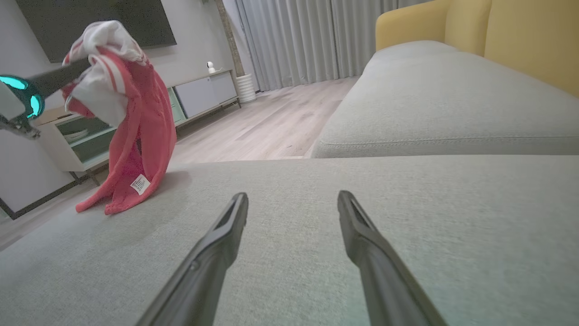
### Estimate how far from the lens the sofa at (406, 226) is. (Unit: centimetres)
Maybe 18.3 centimetres.

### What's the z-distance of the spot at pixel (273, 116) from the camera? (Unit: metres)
About 2.229 metres from the camera.

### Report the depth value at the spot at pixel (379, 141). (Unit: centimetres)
45.9 centimetres from the camera.

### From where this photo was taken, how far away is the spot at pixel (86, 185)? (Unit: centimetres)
About 168.6 centimetres from the camera.

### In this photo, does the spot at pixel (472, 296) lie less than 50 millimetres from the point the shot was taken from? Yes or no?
no

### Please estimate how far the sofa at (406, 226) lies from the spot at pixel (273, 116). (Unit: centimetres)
It's about 217.5 centimetres.

